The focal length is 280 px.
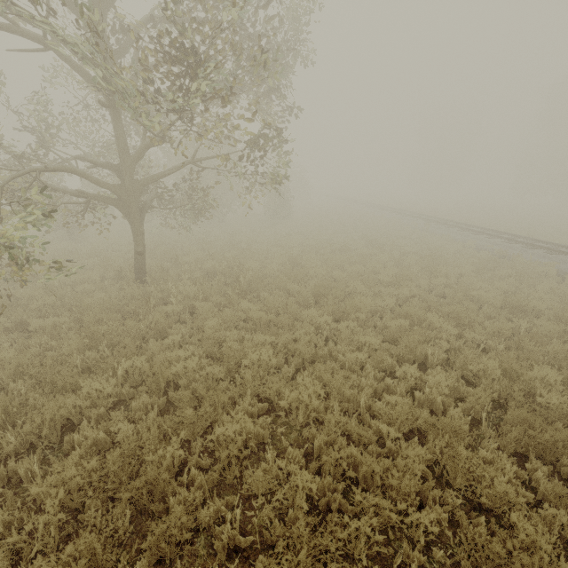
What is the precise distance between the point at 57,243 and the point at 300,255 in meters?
11.9

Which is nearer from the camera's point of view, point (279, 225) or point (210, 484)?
point (210, 484)

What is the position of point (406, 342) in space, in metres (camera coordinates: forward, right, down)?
(6.16, 2.65, 1.26)

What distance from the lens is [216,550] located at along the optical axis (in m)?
3.03

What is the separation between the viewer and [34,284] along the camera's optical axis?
9352 mm

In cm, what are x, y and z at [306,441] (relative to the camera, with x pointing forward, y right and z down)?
(460, 37, 255)

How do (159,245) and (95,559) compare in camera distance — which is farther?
(159,245)

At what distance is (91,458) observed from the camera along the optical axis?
4.00m

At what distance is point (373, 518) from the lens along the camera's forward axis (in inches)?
124

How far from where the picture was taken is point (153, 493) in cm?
350

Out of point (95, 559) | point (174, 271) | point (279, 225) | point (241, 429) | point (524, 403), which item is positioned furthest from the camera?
point (279, 225)

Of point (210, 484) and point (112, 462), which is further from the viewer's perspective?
point (210, 484)

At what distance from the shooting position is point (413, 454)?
3.80 metres

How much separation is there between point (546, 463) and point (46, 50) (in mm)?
13195

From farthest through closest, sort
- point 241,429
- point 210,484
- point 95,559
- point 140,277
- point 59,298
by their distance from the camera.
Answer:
point 140,277 → point 59,298 → point 241,429 → point 210,484 → point 95,559

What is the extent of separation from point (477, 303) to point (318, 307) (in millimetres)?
5580

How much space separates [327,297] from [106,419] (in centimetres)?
607

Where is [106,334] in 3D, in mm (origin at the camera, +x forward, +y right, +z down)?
(6758, -4234, 1193)

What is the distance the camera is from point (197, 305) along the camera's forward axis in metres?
8.29

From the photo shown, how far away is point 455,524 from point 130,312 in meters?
8.68
